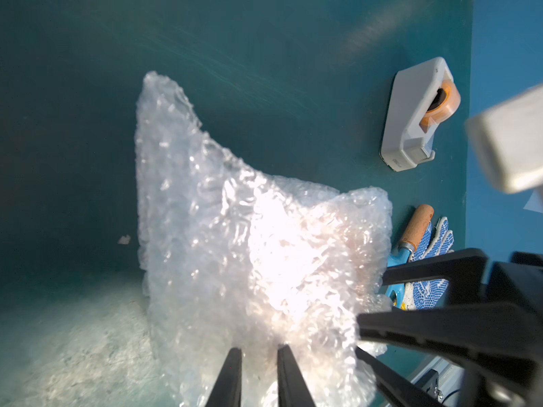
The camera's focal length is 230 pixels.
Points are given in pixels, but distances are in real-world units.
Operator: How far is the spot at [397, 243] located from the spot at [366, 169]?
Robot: 120 millimeters
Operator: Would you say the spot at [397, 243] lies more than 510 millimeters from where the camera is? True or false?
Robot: false
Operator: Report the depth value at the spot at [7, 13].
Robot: 103 millimeters
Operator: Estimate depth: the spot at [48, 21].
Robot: 111 millimeters
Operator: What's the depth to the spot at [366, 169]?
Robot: 274 millimeters
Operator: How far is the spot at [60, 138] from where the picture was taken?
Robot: 115 millimeters
